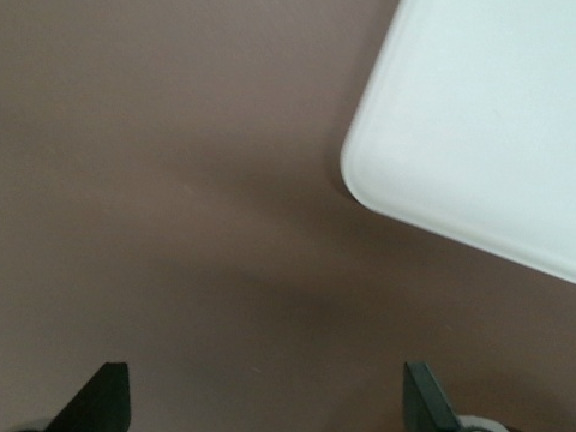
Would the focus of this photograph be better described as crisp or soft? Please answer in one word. Soft
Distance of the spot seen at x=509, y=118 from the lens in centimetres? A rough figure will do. Approximately 31 centimetres
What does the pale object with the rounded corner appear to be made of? Smooth, probably plastic material
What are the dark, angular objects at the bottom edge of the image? They appear to be the fingers of the gripper.
